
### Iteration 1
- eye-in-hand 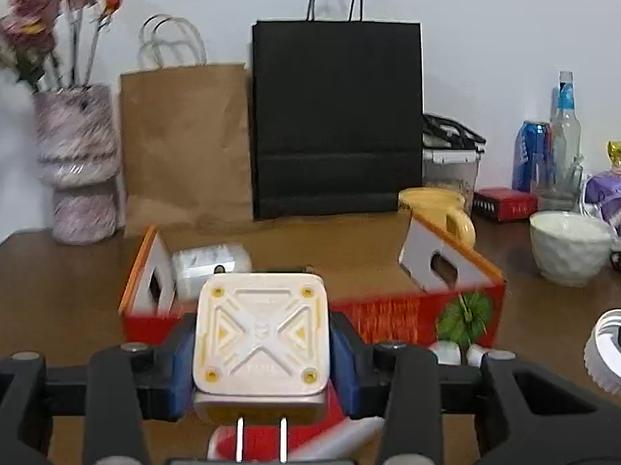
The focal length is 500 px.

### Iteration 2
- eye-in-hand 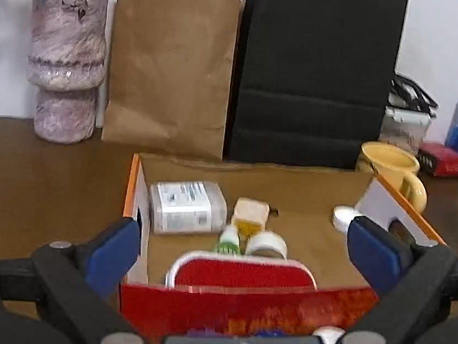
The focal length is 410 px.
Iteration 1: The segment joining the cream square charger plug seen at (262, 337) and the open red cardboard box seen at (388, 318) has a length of 11.6 inches.
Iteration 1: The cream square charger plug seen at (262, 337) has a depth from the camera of 5.0 inches.
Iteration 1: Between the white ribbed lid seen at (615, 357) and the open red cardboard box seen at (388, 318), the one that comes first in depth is the white ribbed lid.
